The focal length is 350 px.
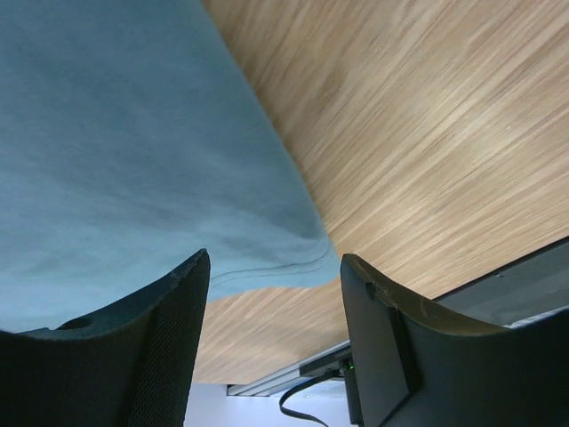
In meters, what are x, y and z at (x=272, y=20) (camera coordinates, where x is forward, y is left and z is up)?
(0.089, 0.003, 0.050)

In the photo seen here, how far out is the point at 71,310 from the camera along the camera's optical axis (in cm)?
21.7

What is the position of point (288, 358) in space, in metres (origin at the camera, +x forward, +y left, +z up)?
(0.400, -0.004, -0.165)

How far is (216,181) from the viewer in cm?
13.6

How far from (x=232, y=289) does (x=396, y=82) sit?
0.15 m

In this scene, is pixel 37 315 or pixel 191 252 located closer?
pixel 191 252

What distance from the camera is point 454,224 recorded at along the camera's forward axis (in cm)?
17.6

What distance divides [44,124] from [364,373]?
0.13 metres

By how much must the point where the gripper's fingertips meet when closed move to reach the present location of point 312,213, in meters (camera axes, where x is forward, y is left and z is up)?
(0.008, -0.015, 0.019)

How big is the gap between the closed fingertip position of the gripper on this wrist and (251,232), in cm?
2.1

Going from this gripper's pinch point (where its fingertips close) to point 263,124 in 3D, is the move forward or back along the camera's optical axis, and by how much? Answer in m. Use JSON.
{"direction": "back", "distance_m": 0.034}

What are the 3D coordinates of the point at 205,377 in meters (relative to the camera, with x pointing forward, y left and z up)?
(0.464, 0.106, -0.216)

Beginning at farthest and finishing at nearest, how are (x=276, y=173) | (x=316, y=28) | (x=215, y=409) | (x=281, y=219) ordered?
(x=215, y=409), (x=281, y=219), (x=276, y=173), (x=316, y=28)

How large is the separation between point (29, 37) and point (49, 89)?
15 millimetres

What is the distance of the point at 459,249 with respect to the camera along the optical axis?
20.0 cm

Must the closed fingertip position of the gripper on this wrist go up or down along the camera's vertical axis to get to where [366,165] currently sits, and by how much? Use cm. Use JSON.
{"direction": "up", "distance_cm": 3.8}

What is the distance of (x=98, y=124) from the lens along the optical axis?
0.365ft

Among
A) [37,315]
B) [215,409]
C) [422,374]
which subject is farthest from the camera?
[215,409]

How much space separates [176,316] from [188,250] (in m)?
0.08

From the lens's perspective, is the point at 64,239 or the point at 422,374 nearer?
the point at 422,374

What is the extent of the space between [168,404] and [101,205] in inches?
3.42

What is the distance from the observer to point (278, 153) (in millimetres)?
126

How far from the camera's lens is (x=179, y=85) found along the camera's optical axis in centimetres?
10.1

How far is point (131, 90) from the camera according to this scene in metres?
0.10

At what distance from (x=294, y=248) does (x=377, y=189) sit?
53mm

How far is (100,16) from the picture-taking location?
0.09 meters

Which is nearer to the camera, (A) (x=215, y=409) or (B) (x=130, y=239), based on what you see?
(B) (x=130, y=239)
